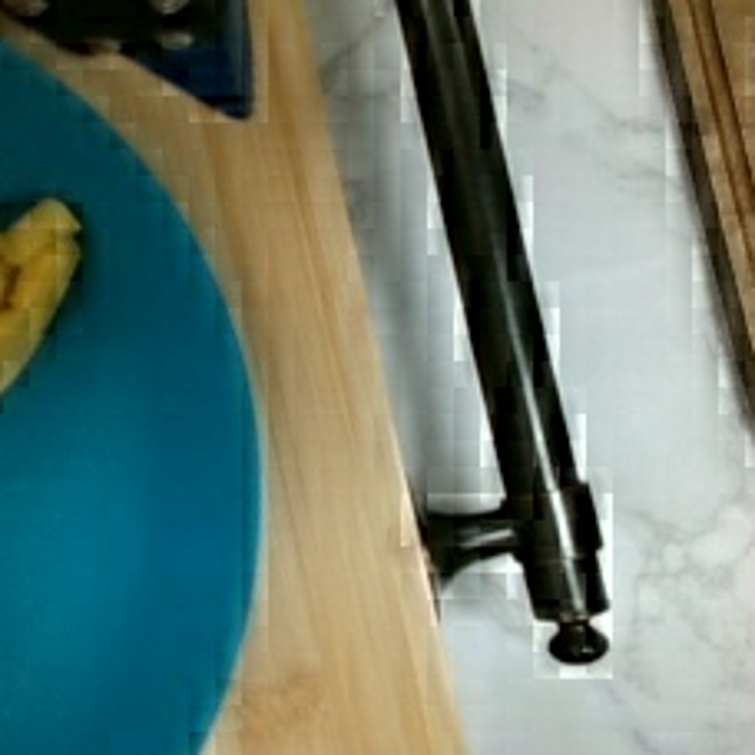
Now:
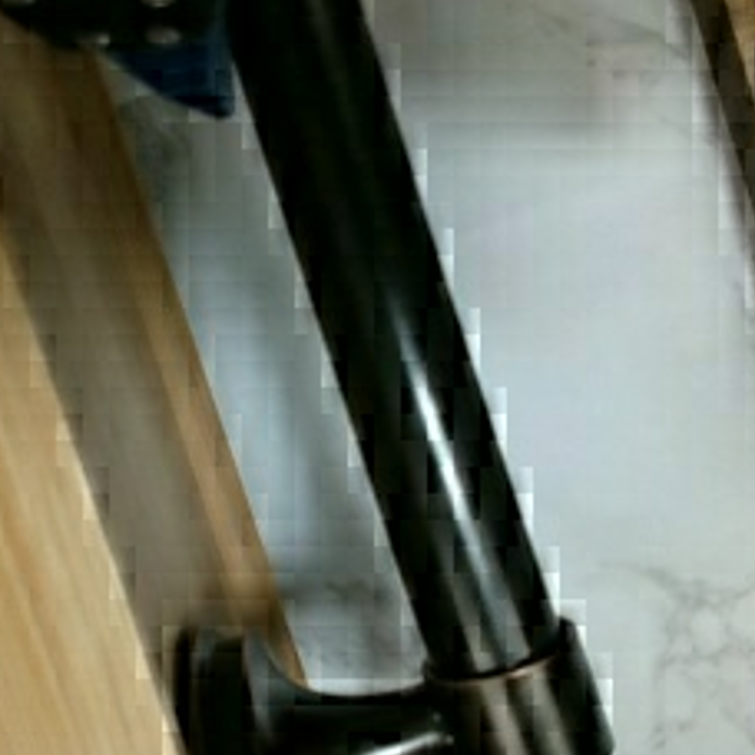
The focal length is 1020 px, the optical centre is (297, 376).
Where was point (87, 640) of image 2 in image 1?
[365, 413]
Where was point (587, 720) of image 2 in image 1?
[592, 525]
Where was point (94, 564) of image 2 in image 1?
[372, 378]
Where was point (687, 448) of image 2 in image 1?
[667, 435]
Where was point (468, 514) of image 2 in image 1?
[535, 412]
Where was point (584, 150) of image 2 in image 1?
[614, 240]
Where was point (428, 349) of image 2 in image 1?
[523, 320]
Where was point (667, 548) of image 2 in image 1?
[649, 499]
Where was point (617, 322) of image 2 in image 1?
[627, 350]
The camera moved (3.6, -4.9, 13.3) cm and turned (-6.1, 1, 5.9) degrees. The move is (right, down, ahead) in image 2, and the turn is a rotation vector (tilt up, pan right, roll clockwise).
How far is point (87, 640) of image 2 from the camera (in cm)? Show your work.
Same point in image 1: (365, 413)
Lens distortion: small
With the camera's turn undone = (365, 413) rotated by (6.1, -1, -5.9) degrees = (345, 298)
Parallax in y = 298 - 640 = -342 px
Pixels from centre = 298 - 376 = -78 px
Depth = (focal length * move down - pixels from centre * move ahead) / parallax = (1020 * (-4.9) - (-78) * 13.3) / (-342) = (-4998 - (-1037.4)) / (-342) = -3960.6 / (-342) = 11.6 cm
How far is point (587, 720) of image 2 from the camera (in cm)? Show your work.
Same point in image 1: (592, 525)
Lens distortion: small
With the camera's turn undone = (592, 525) rotated by (6.1, -1, -5.9) degrees = (578, 385)
Parallax in y = 385 - 720 = -335 px
Pixels from centre = 385 - 376 = 9 px
Depth = (focal length * move down - pixels from centre * move ahead) / parallax = (1020 * (-4.9) - 9 * 13.3) / (-335) = (-4998 - 119.7) / (-335) = -5117.7 / (-335) = 15.3 cm
